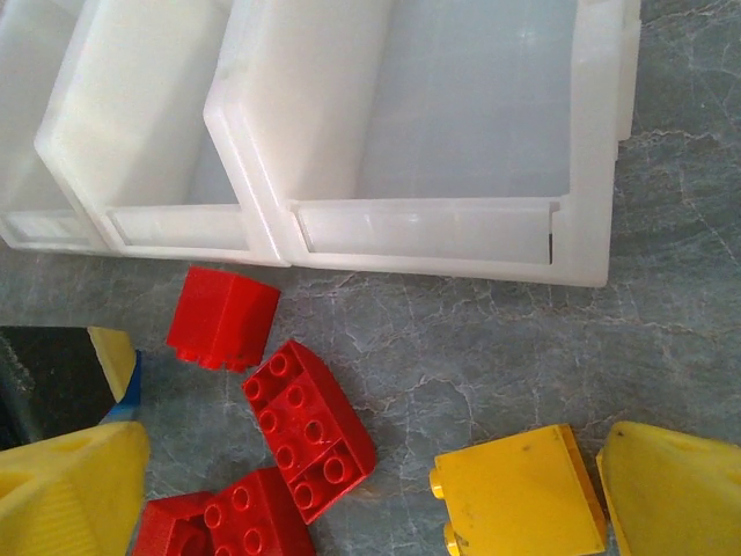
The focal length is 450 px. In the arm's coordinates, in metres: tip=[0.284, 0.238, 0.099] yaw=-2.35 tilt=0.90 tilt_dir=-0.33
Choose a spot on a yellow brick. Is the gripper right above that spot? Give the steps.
Yellow brick: pixel (515, 487)
Going straight down, the gripper lands at: (459, 440)
Gap right in the image ≈ 0.015 m
Gap up in the image ≈ -0.013 m
Image right, in the arm's axes = (cos(yaw), sin(yaw)) = (cos(-2.35), sin(-2.35)) = (-0.703, -0.711)
Image up, in the arm's axes = (-sin(yaw), cos(yaw)) = (0.711, -0.703)
Move = gap right × image right + gap up × image up = 0.015 × (-0.703, -0.711) + (-0.013) × (0.711, -0.703) = (-0.020, -0.002) m
Goal = tip + move = (0.284, 0.238) + (-0.020, -0.002) = (0.264, 0.236) m
Distance to move = √((-0.020)² + (-0.002)²) = 0.02010 m
Lined up (within 0.02 m)? 0.02010 ≥ 0.02, so no
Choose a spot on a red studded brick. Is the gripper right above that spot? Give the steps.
Red studded brick: pixel (307, 423)
Going straight down, the gripper lands at: (459, 440)
Gap right in the image ≈ -0.063 m
Gap up in the image ≈ 0.005 m
Image right, in the arm's axes = (cos(yaw), sin(yaw)) = (cos(-2.35), sin(-2.35)) = (-0.703, -0.711)
Image up, in the arm's axes = (-sin(yaw), cos(yaw)) = (0.711, -0.703)
Move = gap right × image right + gap up × image up = -0.063 × (-0.703, -0.711) + 0.005 × (0.711, -0.703) = (0.048, 0.041) m
Goal = tip + move = (0.284, 0.238) + (0.048, 0.041) = (0.332, 0.279) m
Distance to move = √(0.048² + 0.041²) = 0.063 m
Lined up (within 0.02 m)? 0.063 ≥ 0.02, so no
